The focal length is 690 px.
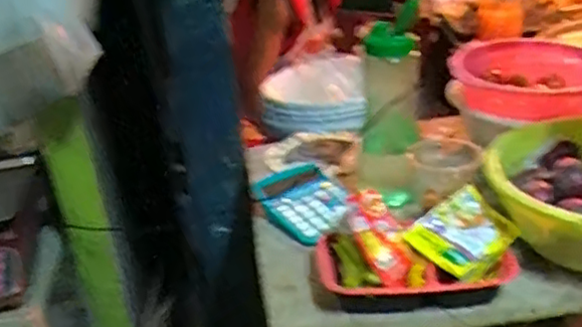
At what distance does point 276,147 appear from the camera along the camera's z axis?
1171mm

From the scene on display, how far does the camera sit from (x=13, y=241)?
102.5 centimetres

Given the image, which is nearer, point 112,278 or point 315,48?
point 112,278

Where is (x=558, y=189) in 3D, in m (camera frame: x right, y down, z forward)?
(0.320, 0.031, 0.826)

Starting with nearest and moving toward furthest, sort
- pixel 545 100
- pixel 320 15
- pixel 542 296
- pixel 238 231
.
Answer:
pixel 542 296
pixel 545 100
pixel 238 231
pixel 320 15

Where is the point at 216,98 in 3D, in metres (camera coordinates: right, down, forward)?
(-0.123, -0.108, 1.131)

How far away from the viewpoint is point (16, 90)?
96.3 centimetres

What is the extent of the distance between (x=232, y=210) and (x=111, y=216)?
0.734 ft

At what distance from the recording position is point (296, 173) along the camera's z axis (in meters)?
1.03

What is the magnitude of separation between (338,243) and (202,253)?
506mm

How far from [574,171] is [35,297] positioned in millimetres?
785

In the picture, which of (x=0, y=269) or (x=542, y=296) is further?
(x=0, y=269)

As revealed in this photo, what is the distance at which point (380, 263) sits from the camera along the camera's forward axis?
2.541ft

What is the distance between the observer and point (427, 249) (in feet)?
2.66

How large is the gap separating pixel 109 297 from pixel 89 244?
14.7cm

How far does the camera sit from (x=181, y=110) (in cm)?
111.4

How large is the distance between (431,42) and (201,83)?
4.110 ft

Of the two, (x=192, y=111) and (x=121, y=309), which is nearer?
(x=192, y=111)

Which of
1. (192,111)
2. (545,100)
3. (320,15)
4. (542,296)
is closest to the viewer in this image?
(542,296)

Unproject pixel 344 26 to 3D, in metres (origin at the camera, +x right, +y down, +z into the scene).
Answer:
(0.165, -0.425, 2.143)

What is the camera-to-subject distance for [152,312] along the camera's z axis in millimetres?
1299

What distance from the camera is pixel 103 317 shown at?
1.27 metres

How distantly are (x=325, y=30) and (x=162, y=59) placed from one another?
3.434ft
